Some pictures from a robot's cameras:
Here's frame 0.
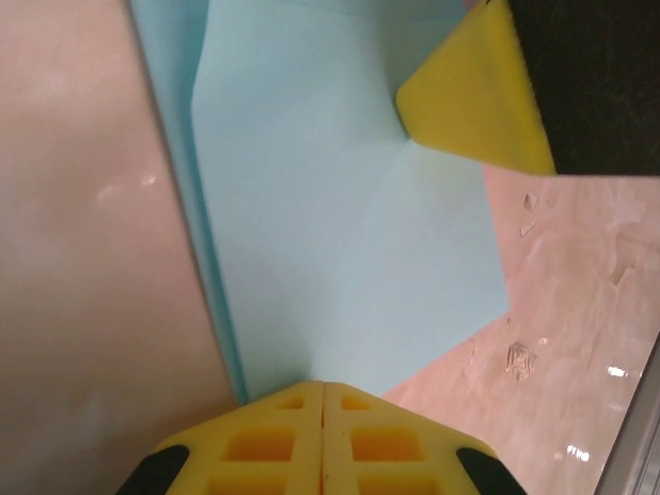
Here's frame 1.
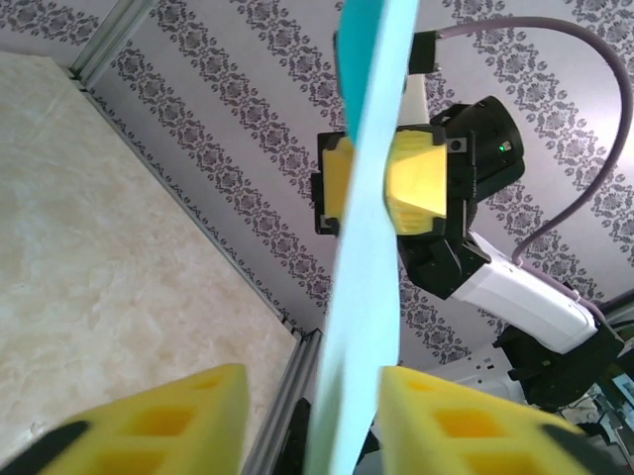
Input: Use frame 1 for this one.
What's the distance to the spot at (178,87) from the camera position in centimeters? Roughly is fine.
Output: 76 centimeters
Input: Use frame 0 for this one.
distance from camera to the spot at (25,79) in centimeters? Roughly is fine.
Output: 6 centimeters
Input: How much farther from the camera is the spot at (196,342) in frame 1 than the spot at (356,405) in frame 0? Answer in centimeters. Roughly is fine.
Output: 49 centimeters
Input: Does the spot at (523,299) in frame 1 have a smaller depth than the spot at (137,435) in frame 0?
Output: no
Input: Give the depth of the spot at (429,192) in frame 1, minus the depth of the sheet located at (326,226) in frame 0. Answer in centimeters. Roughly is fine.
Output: 8 centimeters
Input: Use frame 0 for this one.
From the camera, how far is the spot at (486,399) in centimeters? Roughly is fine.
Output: 14 centimeters
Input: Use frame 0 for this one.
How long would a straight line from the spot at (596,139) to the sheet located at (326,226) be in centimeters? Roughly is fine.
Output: 5 centimeters
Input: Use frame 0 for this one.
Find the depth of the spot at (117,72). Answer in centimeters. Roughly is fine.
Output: 7 centimeters
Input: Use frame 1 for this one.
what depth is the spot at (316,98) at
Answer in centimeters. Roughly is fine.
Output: 72 centimeters
